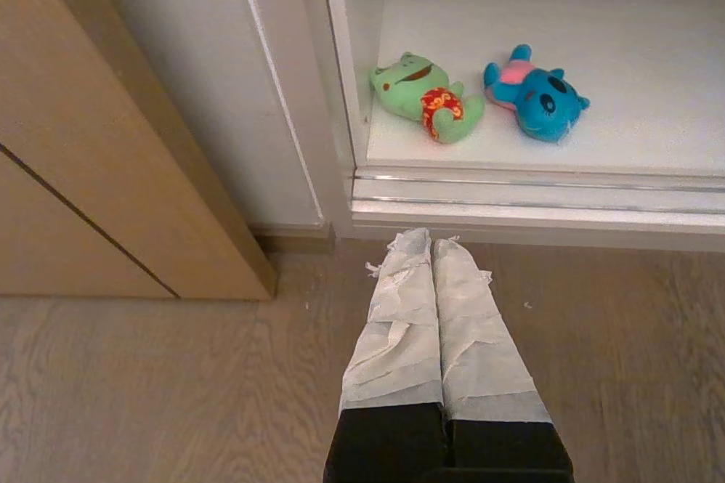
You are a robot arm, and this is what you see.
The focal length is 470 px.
Suppose the green plush toy at 418,95 is dragged straight away from the blue plush toy at 528,89. Which way does it move in the camera's view, left or right? Answer: left
Suppose the frame gets spun around a half turn. Would the blue plush toy at 528,89 then be to the left or right of the green plush toy at 418,95? Answer: left
